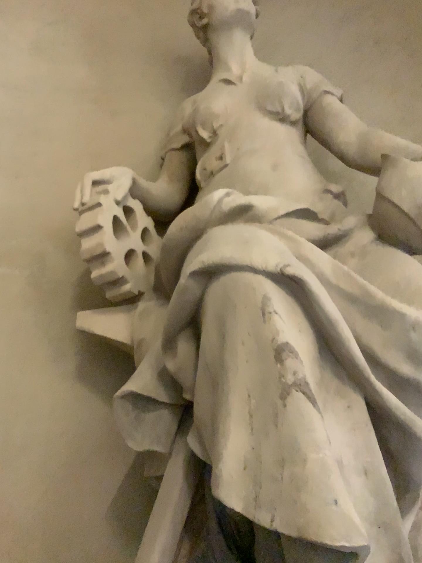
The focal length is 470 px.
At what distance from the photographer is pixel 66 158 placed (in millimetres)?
2518

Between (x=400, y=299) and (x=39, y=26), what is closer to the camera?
(x=400, y=299)

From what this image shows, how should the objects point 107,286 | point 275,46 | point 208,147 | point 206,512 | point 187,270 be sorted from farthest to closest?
point 275,46
point 208,147
point 107,286
point 206,512
point 187,270

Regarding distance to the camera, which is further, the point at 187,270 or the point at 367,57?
the point at 367,57

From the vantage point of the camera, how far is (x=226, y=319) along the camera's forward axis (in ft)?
3.81

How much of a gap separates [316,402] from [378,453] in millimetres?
337

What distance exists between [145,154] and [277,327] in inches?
79.2

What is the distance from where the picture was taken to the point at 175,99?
117 inches

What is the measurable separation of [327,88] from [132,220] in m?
1.18

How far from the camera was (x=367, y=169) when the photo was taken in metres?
2.02

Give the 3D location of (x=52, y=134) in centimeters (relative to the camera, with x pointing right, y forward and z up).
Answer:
(-85, 252, 77)

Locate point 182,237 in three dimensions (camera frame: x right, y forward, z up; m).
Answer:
(-0.10, 1.61, 0.14)

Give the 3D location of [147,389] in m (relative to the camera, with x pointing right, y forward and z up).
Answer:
(-0.22, 1.59, -0.37)

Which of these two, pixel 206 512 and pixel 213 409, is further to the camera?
pixel 206 512

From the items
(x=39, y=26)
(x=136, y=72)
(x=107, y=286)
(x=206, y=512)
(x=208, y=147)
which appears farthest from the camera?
(x=136, y=72)

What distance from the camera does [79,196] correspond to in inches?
73.2

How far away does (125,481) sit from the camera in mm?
2125

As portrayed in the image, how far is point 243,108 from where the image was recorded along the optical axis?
7.39 feet

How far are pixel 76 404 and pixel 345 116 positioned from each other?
182 centimetres

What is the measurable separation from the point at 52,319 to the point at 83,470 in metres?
0.69

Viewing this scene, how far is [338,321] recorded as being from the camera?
1.15m

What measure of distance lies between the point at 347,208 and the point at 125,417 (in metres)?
1.30

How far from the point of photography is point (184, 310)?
136 cm
